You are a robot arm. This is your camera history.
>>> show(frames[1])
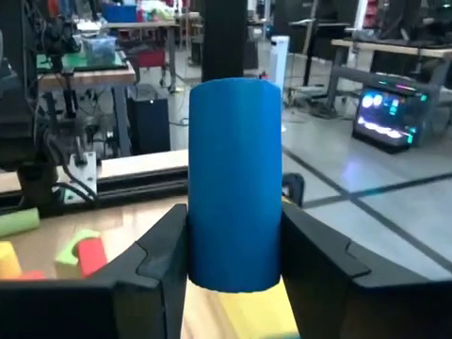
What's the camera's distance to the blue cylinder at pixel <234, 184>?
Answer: Roughly 3.4 inches
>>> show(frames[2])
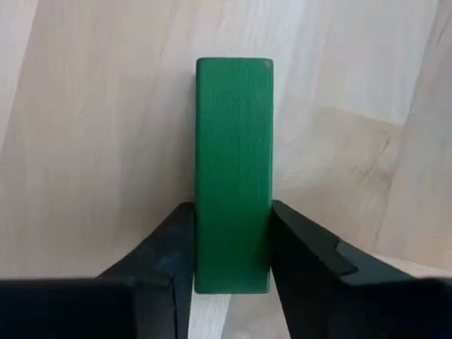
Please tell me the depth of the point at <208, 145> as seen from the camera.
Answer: Roughly 3.6 inches
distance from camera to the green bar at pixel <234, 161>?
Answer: Roughly 3.7 inches
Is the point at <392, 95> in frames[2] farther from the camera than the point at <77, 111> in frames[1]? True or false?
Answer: False
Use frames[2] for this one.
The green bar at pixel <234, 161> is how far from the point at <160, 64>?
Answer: Roughly 1.7 inches
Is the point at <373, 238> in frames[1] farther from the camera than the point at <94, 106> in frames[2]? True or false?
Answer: True
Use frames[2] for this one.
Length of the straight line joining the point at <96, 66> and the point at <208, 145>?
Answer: Roughly 2.0 inches
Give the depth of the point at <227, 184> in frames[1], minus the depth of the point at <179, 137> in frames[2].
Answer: -0.8 inches
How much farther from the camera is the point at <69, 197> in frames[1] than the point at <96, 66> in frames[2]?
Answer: 14.6 inches
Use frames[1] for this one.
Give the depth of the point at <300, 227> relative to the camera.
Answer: Roughly 3.3 inches
